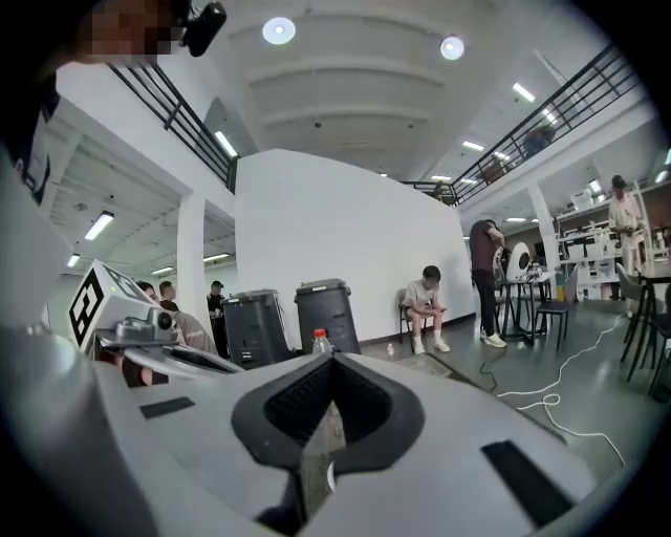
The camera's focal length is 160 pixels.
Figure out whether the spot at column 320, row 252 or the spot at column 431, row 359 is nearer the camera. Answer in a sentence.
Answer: Of the spot at column 431, row 359 and the spot at column 320, row 252, the lower depth value goes to the spot at column 431, row 359.
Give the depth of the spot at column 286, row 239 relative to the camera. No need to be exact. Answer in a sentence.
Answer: The distance from the camera to the spot at column 286, row 239 comes out to 7 feet.
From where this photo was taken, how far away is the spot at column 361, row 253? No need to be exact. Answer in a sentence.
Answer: Seen from the camera, the spot at column 361, row 253 lies at a depth of 7 feet.
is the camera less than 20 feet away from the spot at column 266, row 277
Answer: Yes
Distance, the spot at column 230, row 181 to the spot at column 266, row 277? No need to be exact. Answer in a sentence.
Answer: The distance of the spot at column 230, row 181 from the spot at column 266, row 277 is about 6 feet.
